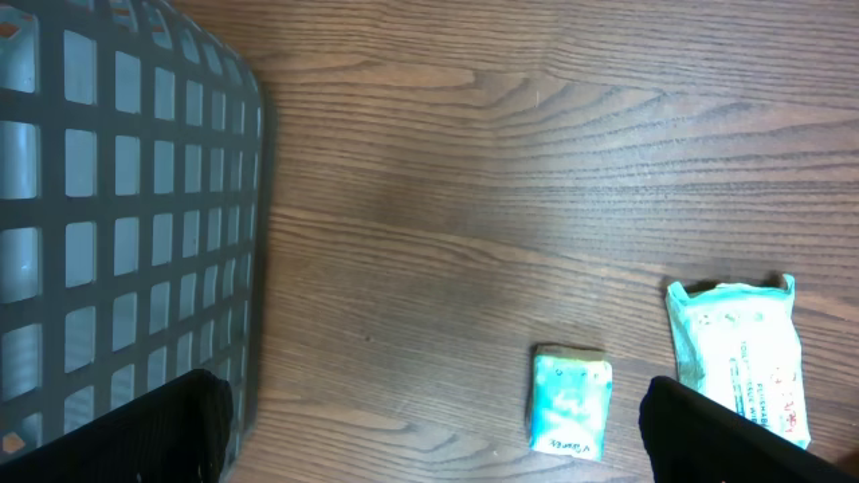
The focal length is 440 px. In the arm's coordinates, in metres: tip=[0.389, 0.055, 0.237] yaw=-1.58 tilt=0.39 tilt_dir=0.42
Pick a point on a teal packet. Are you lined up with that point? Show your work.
Teal packet: pixel (571, 391)
Going straight down, the gripper lands at: (484, 256)
Gap right in the picture ≈ 0.065 m
Gap up in the picture ≈ -0.090 m
Picture right, in the arm's axes = (cos(yaw), sin(yaw)) = (cos(-1.58), sin(-1.58)) = (-0.009, -1.000)
Picture up, in the arm's axes = (-sin(yaw), cos(yaw)) = (1.000, -0.009)
Move = gap right × picture right + gap up × picture up = 0.065 × (-0.009, -1.000) + (-0.090) × (1.000, -0.009) = (-0.091, -0.064) m
New position = tip + move = (0.389, 0.055) + (-0.091, -0.064) = (0.298, -0.009) m
Length of the move = √((-0.091)² + (-0.064)²) = 0.111 m
Lined up (within 0.02 m)? 0.111 ≥ 0.02, so no
